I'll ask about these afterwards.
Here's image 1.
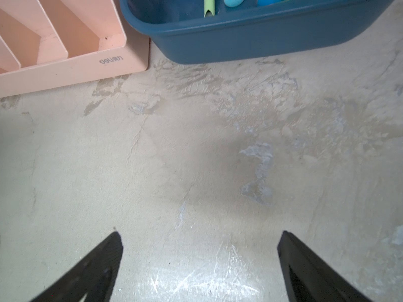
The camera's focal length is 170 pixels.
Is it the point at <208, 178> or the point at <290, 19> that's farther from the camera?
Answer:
point at <208, 178>
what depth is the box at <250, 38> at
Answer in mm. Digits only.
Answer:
152
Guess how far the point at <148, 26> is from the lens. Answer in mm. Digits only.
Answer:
145
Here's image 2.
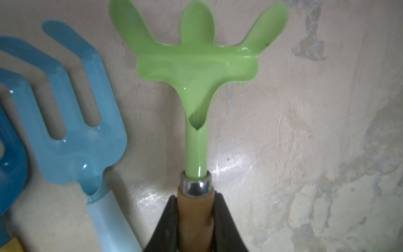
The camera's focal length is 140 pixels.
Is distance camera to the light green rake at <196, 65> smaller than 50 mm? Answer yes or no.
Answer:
no
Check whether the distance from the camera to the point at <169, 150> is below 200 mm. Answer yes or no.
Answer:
yes
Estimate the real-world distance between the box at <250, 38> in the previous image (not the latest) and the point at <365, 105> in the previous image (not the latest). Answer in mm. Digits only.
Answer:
124
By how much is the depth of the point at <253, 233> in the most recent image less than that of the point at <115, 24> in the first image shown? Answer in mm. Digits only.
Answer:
102
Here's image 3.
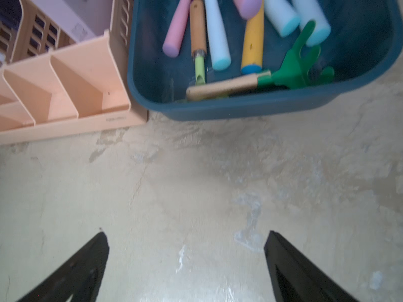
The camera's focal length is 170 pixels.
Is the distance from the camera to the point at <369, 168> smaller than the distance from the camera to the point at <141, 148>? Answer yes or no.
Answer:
yes
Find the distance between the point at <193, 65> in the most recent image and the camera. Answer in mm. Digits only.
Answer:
258
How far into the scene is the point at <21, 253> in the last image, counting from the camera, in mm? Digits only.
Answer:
245
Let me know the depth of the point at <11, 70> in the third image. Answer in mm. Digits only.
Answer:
207
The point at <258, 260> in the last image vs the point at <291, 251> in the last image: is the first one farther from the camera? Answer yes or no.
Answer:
yes
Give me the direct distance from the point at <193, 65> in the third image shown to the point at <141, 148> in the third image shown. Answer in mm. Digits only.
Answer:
141
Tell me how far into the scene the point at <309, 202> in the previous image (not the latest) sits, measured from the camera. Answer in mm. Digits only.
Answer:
133
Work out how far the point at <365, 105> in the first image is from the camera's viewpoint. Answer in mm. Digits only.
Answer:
160
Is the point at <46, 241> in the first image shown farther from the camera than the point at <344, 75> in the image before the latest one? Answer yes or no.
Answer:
yes
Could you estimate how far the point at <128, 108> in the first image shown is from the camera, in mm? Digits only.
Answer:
229
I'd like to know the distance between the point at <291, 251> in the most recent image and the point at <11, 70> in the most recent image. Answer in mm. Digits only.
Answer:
353
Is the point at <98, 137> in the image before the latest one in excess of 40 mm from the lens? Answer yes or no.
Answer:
yes
